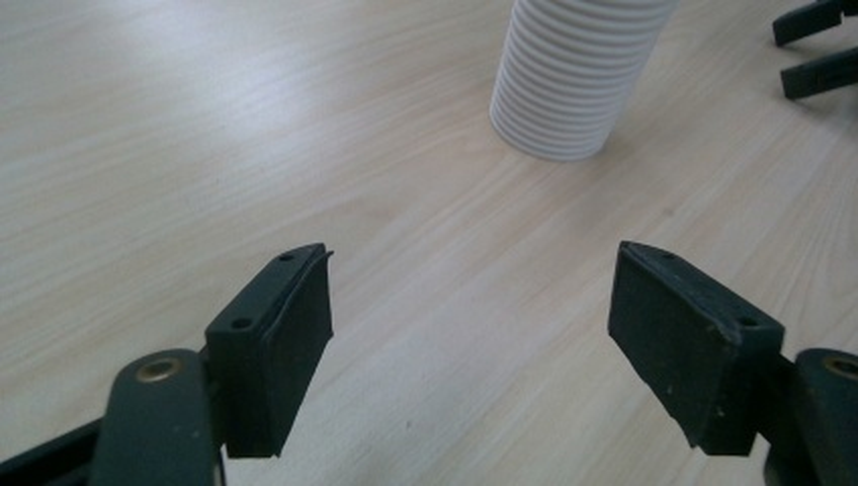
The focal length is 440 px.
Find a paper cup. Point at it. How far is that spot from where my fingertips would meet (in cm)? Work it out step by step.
Where the fingertips would meet: pixel (466, 272), depth ≈ 11.4 cm
Paper cup: pixel (579, 43), depth ≈ 19.8 cm
Ahead = object depth − fingertip depth = 19.8 − 11.4 = 8.4 cm
Right of the fingertips ≈ 5.8 cm
Down from the fingertips ≈ -9.8 cm
Total distance = √(ahead² + right² + down²) = √(8.4² + 5.8² + (-9.8)²) = 14.2 cm
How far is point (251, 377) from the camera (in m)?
0.07
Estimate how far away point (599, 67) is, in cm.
20.5
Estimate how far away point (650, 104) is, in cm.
29.4
